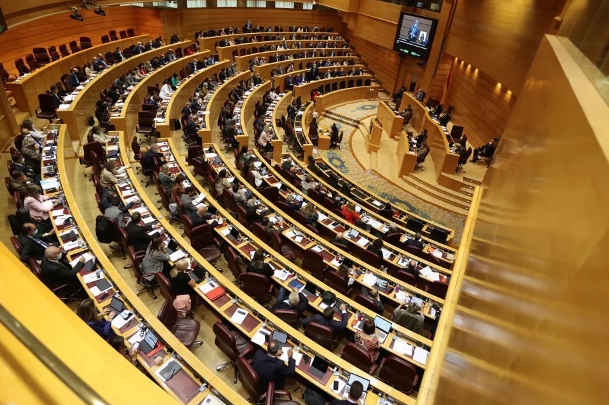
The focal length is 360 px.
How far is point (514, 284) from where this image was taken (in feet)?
7.11

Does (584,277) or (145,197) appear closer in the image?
(584,277)

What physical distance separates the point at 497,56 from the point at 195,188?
34.5 ft

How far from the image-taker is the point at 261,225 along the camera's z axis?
6.90 metres

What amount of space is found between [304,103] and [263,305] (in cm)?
1239

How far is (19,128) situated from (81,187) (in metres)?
2.58

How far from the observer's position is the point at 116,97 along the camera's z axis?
35.3 ft

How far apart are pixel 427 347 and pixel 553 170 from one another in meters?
3.43

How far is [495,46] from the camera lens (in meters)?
11.8

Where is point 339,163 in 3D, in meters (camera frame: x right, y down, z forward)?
(1.22, -1.39, 12.72)

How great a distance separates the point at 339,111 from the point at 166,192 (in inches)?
454

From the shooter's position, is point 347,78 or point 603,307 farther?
point 347,78

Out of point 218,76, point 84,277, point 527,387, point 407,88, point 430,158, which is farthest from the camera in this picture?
point 407,88

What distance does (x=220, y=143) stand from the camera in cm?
1171

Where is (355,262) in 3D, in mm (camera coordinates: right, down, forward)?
(908, 1061, 6341)

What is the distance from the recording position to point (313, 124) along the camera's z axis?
14054 mm

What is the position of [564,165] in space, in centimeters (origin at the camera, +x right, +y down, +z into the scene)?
(142, -20, 194)

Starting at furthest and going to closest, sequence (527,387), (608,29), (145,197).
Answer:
(145,197), (608,29), (527,387)

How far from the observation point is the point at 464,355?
10.3ft

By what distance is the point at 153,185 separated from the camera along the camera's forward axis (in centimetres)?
857

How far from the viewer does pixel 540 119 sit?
314cm

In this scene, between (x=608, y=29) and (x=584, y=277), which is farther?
(x=608, y=29)

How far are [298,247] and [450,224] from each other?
519 cm
